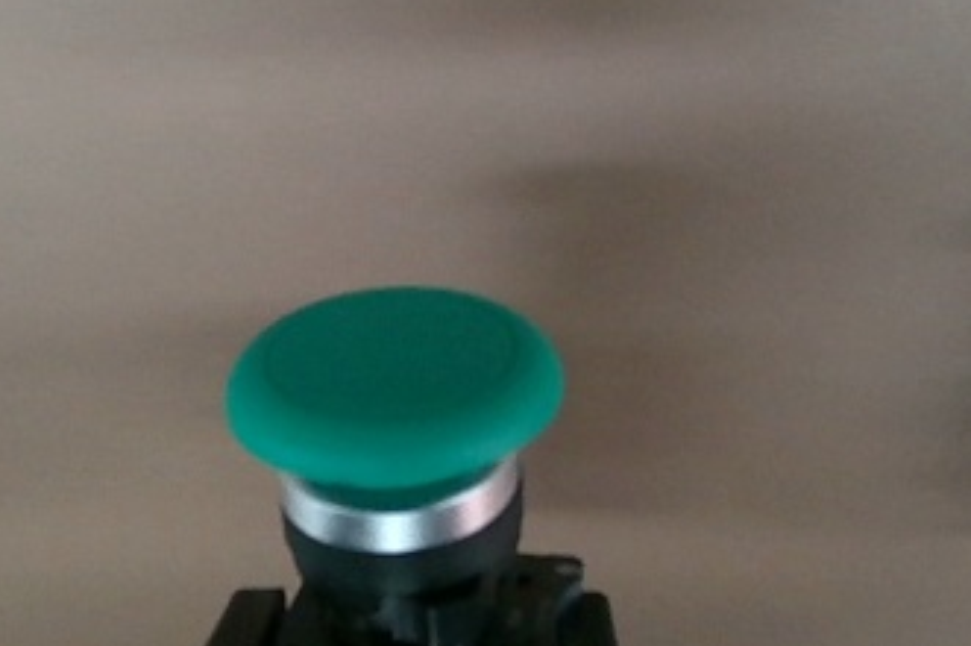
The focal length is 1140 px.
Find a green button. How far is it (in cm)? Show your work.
Pixel: (385, 397)
Opposite edges: (227, 397), (558, 397)
Apparent size = 558 - 227 = 331 px
Real size ≈ 3.8 cm
Depth = focal length * real size / apparent size = 1140 * 3.8 / 331 = 13.1 cm
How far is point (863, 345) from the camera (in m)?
0.253
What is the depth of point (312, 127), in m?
0.255
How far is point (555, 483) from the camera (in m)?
0.274
